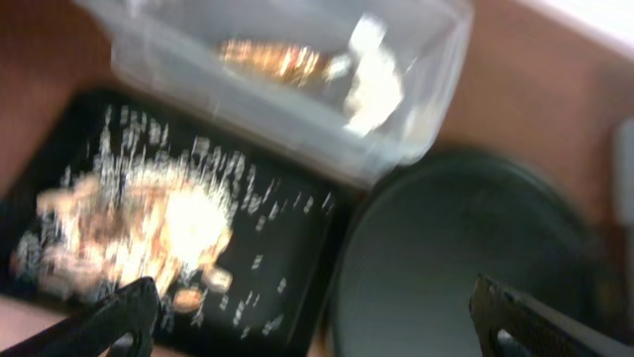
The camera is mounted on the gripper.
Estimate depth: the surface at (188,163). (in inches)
The surface at (188,163) sits about 12.7 inches away.
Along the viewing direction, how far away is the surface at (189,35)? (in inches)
It's about 14.0 inches away.
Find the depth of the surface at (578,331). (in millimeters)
Around 62 millimeters.
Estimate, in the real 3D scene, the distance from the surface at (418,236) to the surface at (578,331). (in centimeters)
Just about 30.9 centimeters.
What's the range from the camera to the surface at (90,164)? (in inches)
The camera is 11.9 inches from the surface at (90,164).
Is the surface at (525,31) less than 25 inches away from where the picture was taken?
Yes.
